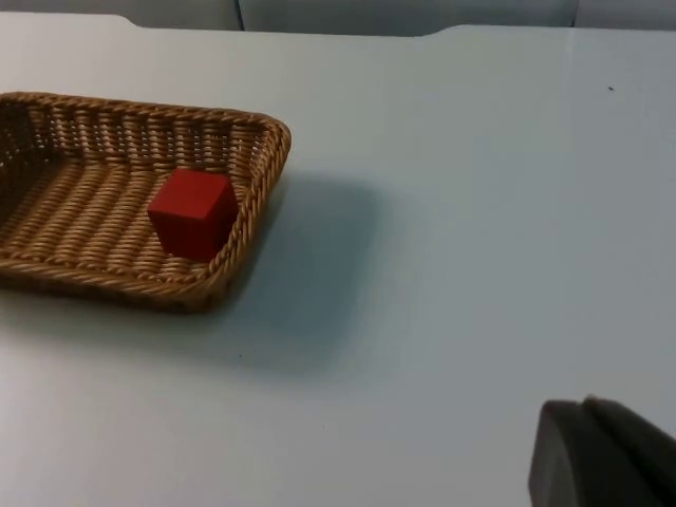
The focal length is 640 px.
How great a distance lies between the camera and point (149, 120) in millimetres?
561

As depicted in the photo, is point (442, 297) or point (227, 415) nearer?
point (227, 415)

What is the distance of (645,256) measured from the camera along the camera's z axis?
50.3cm

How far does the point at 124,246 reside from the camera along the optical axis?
529 millimetres

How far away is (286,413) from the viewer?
434 millimetres

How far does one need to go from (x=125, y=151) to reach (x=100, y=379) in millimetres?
225

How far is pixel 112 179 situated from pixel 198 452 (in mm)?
284

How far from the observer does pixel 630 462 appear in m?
0.096

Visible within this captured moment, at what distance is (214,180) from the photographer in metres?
0.501

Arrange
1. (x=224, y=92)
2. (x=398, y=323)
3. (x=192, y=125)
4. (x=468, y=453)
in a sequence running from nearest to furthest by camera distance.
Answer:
(x=468, y=453) < (x=398, y=323) < (x=192, y=125) < (x=224, y=92)

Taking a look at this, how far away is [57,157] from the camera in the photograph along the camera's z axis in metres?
0.606

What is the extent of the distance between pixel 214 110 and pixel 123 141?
0.095 meters

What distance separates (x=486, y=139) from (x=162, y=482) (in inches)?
16.23

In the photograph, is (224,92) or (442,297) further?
(224,92)

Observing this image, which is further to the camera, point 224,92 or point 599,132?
point 224,92

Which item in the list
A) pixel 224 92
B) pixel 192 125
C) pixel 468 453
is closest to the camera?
pixel 468 453

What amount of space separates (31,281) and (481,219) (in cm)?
36.2

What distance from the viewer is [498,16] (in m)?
0.755

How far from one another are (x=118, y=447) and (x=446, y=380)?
0.730ft

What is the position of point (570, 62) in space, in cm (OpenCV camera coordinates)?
(24.6, -22.0, 68.2)

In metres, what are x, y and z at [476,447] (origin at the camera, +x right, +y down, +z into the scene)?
(0.088, 0.111, 0.409)

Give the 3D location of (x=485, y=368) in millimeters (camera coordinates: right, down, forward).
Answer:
(103, 67, 447)

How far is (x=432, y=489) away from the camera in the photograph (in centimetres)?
39.3
